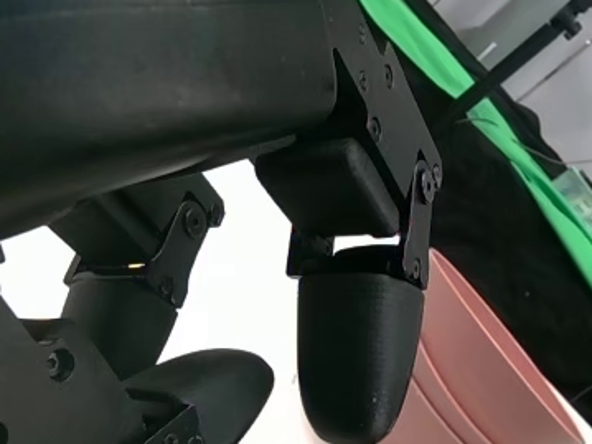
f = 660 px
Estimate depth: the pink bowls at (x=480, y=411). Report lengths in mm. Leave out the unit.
262

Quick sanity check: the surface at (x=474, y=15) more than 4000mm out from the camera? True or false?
false

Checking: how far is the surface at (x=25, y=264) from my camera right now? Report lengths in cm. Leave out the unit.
23.2

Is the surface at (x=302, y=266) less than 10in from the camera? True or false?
true

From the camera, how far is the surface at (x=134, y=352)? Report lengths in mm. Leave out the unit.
130

